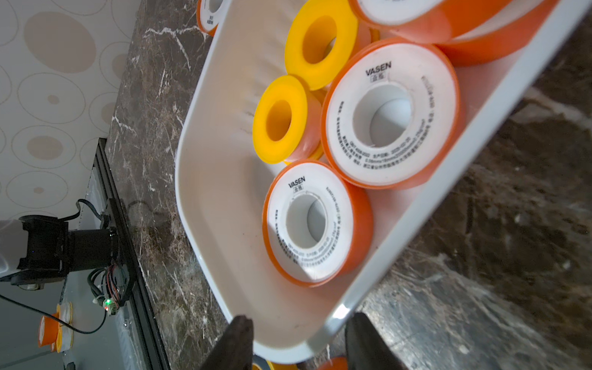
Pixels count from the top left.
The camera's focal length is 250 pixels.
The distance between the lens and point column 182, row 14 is 0.364 m.
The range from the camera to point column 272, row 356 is 0.115 m.
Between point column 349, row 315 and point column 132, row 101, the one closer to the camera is point column 349, row 315.
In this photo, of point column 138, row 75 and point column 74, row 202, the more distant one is point column 74, row 202.
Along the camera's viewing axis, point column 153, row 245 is 0.375 m out.
